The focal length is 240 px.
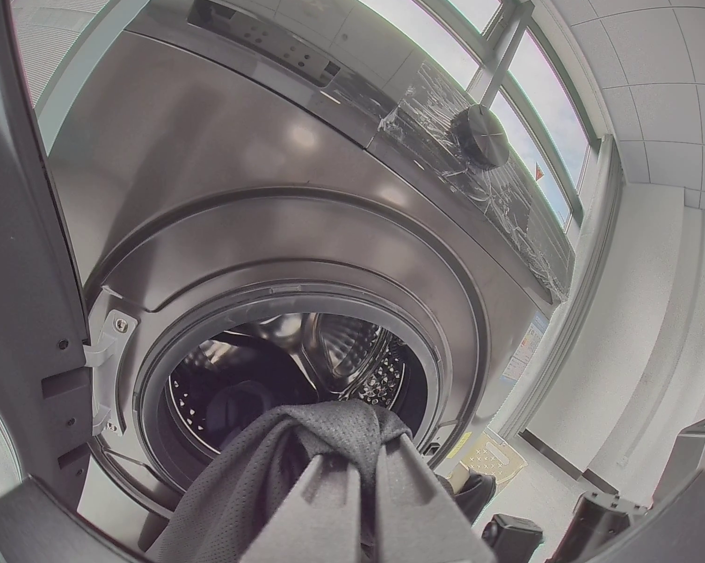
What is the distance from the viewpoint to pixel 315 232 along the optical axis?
172mm

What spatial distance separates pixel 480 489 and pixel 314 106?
0.721 m

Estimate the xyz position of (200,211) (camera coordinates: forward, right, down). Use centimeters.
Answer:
(14.0, -9.8, -4.5)

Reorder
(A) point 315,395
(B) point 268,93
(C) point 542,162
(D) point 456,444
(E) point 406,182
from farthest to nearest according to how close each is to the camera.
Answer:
(C) point 542,162, (A) point 315,395, (D) point 456,444, (E) point 406,182, (B) point 268,93

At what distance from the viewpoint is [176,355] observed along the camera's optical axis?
153mm

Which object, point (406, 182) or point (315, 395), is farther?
point (315, 395)

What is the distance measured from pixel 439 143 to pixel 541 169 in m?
1.814

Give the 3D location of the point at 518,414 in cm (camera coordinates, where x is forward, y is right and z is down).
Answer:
(150.5, 129.3, 104.5)

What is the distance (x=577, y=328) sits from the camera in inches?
61.10

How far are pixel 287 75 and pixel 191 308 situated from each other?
0.557ft

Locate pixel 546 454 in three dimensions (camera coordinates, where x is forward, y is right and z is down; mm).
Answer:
(1419, 1651, 1485)

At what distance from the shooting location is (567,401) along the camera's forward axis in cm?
147.0

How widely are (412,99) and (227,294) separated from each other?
0.195 metres

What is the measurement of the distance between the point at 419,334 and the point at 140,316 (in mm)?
235

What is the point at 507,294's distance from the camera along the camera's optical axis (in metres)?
0.245

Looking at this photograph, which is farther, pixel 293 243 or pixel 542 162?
pixel 542 162

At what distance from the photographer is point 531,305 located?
0.270 meters

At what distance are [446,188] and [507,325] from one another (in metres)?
0.190

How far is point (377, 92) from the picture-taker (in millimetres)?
141

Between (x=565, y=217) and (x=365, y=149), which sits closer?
(x=365, y=149)

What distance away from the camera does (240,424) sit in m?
0.358

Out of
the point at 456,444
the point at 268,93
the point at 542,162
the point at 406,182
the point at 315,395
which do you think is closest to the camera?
the point at 268,93

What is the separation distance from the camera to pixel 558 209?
1.512 meters
